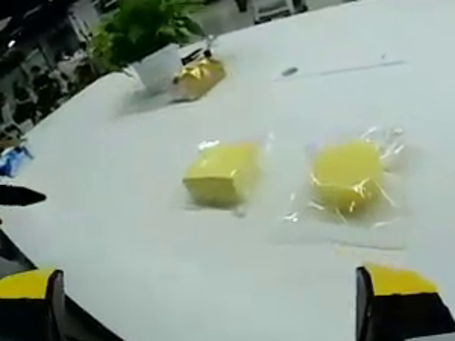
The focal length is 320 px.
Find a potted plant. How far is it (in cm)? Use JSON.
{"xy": [140, 38], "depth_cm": 89.1}
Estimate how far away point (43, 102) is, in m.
5.124
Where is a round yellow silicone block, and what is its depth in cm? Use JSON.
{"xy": [346, 175], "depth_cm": 29.3}
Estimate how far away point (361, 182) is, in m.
0.277
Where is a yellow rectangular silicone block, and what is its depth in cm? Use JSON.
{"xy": [225, 172], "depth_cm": 38.9}
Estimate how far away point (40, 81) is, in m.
5.202
